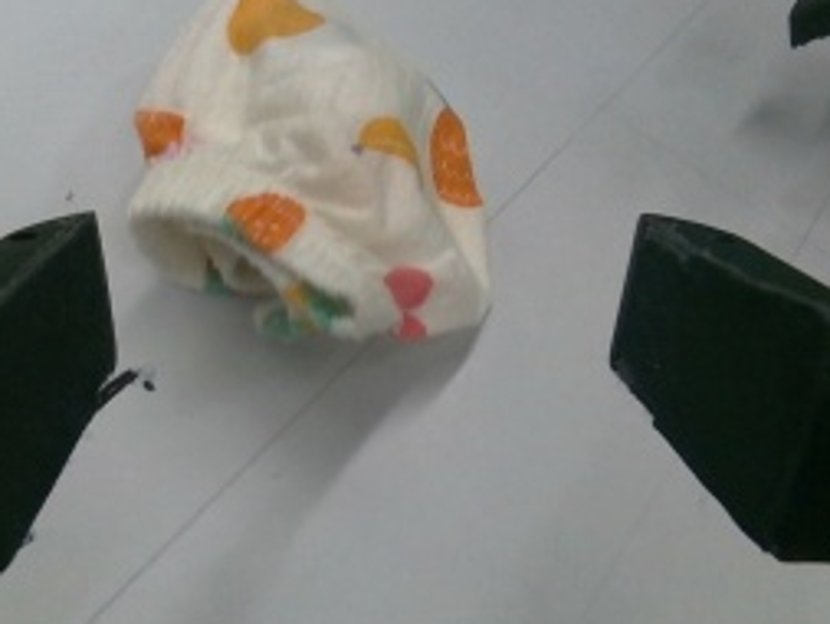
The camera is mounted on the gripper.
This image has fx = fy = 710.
Planning a pinch grasp on the cloth: how wide is it in cm? approximately 8.1 centimetres
What would a ruler say the cloth is, lengthwise in cm? approximately 12.0 centimetres
From where this photo was taken, how far away is the cloth in cm? approximately 17.7 centimetres
